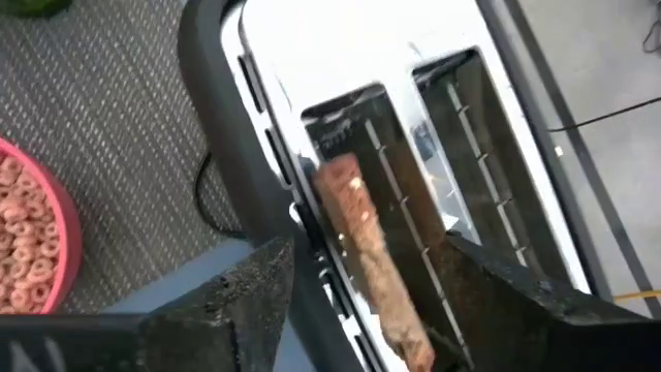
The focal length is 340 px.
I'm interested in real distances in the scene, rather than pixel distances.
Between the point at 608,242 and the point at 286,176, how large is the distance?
1.83 metres

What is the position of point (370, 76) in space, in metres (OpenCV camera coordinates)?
(0.014, -0.041, 0.124)

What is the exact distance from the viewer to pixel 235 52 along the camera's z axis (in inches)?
4.54

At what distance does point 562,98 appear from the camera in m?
1.42

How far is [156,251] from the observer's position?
0.873 ft

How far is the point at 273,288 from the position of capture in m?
0.08

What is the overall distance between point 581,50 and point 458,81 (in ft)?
5.82

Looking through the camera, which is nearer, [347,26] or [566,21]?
[347,26]

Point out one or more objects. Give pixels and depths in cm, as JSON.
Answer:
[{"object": "toast slice", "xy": [368, 248], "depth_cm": 11.6}]

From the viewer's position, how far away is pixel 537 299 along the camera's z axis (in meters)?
0.06

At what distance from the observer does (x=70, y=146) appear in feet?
0.84

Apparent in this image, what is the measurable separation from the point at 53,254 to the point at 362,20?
23.5cm

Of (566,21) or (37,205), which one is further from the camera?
(566,21)

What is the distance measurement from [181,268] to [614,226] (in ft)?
5.96

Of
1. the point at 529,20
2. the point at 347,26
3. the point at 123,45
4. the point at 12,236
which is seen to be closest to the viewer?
the point at 347,26

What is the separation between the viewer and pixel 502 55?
14.0 cm

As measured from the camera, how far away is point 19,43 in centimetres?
25.0

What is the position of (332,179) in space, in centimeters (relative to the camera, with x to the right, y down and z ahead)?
(0.0, -0.3, 11.7)
